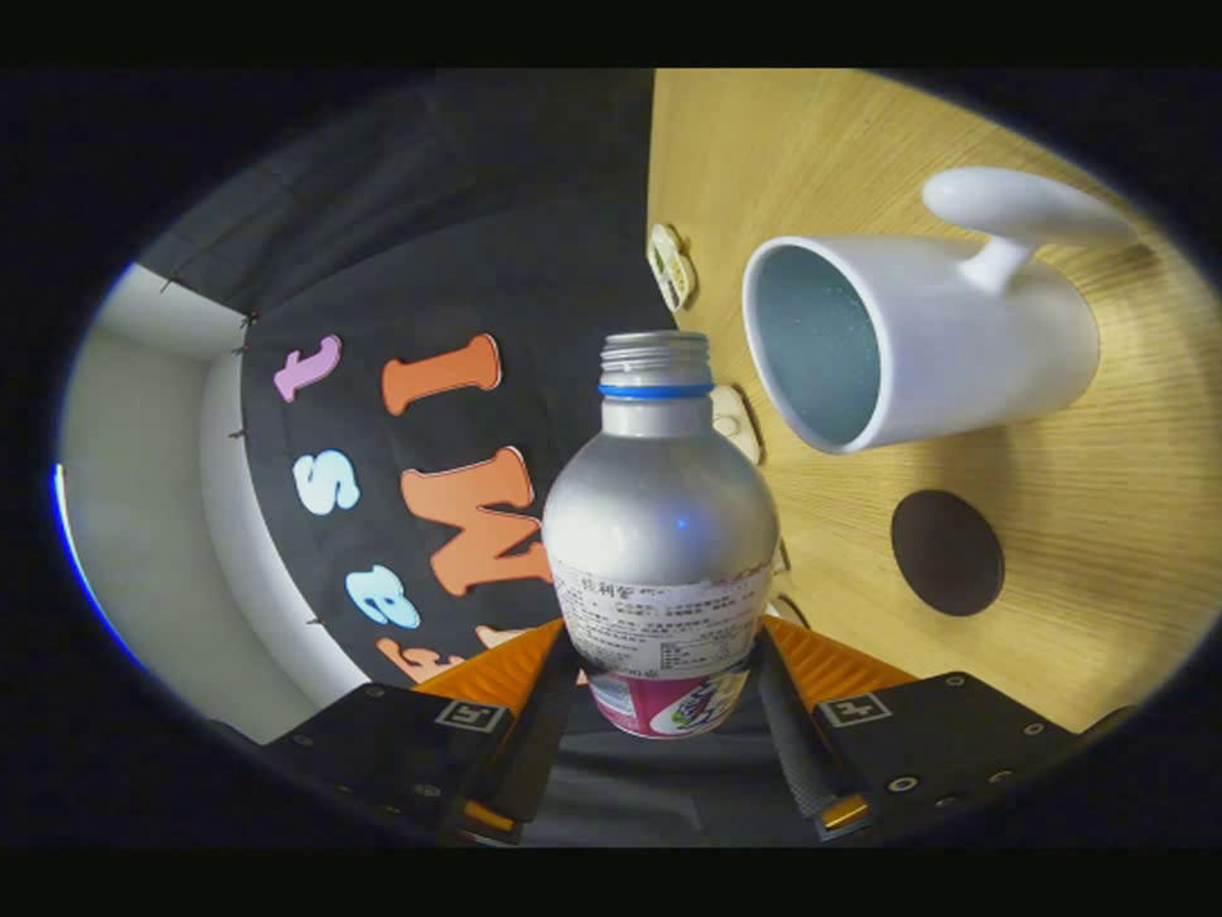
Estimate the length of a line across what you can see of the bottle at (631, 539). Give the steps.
Real span: about 6.0 cm
Endpoints: (549, 560), (774, 505)
Apparent span = sqrt((774 - 549)^2 + (560 - 505)^2) = 232 px
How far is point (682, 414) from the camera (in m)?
0.098
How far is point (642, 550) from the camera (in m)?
0.091
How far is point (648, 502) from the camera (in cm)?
9.2
